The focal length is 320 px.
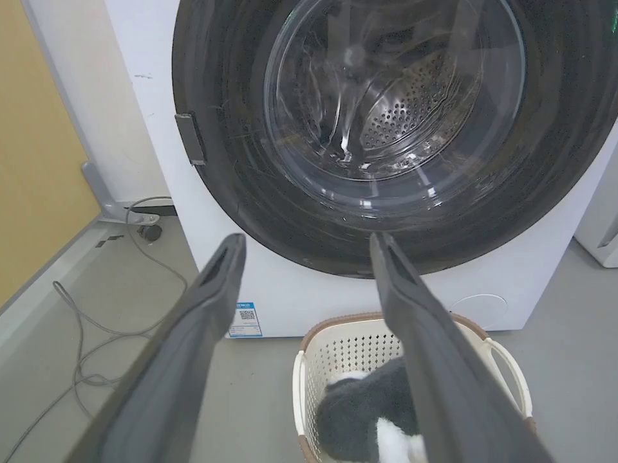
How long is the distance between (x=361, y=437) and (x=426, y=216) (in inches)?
12.44

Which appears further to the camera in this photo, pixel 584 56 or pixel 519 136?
pixel 519 136

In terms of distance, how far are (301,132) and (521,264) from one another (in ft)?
1.37

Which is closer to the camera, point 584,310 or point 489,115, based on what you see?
point 489,115

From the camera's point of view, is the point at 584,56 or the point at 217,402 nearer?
the point at 584,56

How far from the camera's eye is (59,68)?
0.83 metres

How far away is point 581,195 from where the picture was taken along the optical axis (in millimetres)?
423

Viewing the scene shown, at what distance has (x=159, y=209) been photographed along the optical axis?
107.7 centimetres

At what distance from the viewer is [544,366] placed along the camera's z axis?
578mm

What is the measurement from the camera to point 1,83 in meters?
0.70

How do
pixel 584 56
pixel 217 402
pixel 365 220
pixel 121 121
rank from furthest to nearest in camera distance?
pixel 121 121 > pixel 217 402 > pixel 365 220 > pixel 584 56

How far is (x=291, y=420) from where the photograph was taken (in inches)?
21.65

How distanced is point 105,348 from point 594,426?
95.9cm

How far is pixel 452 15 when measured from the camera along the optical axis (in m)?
0.34

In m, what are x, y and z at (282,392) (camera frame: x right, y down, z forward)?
(-0.051, 0.302, 0.591)

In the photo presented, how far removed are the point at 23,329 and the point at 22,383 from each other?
0.18 m

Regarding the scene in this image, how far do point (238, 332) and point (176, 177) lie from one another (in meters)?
0.35

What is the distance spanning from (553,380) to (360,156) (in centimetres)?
54.8

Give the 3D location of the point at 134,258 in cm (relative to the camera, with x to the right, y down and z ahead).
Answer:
(-53.1, 8.2, 95.6)

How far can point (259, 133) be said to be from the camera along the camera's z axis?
0.40 m

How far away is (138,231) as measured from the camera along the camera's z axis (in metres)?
1.04

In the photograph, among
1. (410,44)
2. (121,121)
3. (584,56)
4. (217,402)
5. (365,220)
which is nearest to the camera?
(584,56)

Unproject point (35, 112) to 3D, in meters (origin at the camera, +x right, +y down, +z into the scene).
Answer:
(-0.709, -0.307, 0.782)
